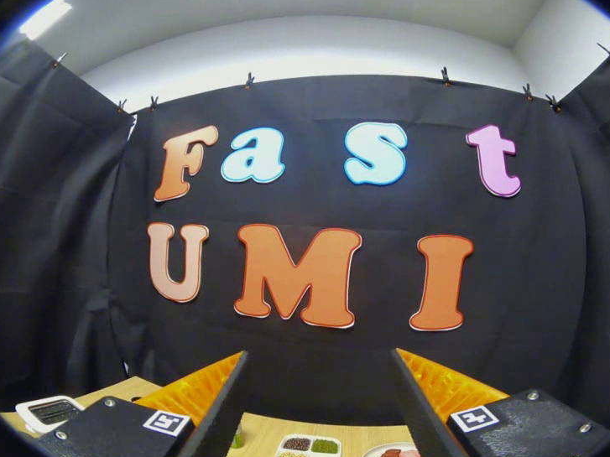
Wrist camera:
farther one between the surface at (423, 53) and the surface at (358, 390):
The surface at (423, 53).
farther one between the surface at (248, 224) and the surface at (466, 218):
The surface at (248, 224).
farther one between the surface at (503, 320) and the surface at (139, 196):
The surface at (139, 196).
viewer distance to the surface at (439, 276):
25 in.
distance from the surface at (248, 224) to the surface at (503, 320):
31 in.
